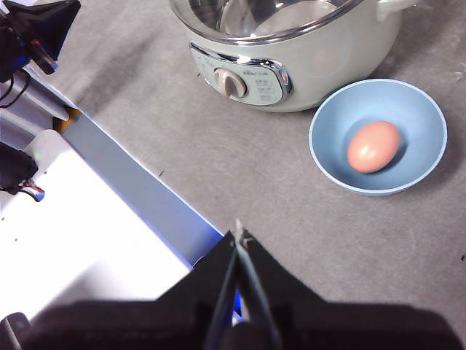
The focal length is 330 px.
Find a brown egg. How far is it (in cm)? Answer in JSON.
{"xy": [374, 146], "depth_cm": 32.4}
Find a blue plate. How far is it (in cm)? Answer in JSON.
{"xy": [362, 102], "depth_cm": 35.1}
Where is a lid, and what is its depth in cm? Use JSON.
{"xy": [237, 22], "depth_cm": 41.2}
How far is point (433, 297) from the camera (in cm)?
29.8
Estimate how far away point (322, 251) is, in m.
0.34
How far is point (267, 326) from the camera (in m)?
0.08
